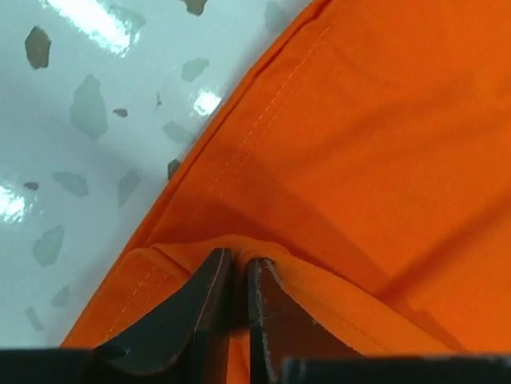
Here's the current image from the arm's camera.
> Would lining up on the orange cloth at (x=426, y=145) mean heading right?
Yes.
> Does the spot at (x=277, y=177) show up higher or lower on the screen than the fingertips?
Higher.
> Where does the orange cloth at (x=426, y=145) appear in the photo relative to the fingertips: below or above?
Above.
